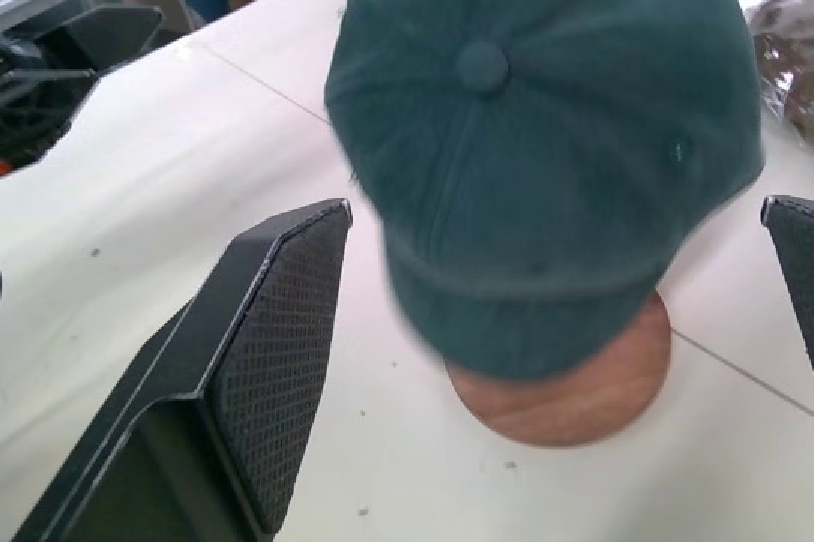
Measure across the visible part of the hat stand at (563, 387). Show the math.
Real size ≈ 12.3 cm
Endpoints: (476, 417), (671, 351)
Apparent size = √((671 − 476)² + (417 − 351)²) = 206 px
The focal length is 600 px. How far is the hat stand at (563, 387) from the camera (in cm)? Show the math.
Depth = focal length × real size ÷ apparent size = 600 × 12.3 ÷ 206 = 35.8 cm
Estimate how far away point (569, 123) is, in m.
0.155
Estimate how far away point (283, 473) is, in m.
0.071
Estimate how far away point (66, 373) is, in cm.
41.9
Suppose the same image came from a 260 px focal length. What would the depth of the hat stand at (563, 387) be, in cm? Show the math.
Depth = focal length × real size ÷ apparent size = 260 × 12.3 ÷ 206 = 15.5 cm
